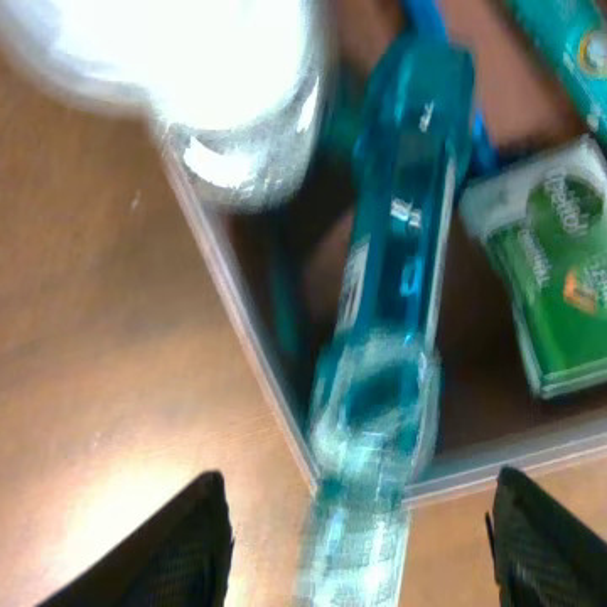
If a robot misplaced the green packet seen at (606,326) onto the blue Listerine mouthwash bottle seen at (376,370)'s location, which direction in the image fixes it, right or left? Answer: Right
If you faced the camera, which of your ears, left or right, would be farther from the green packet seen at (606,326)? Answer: Right
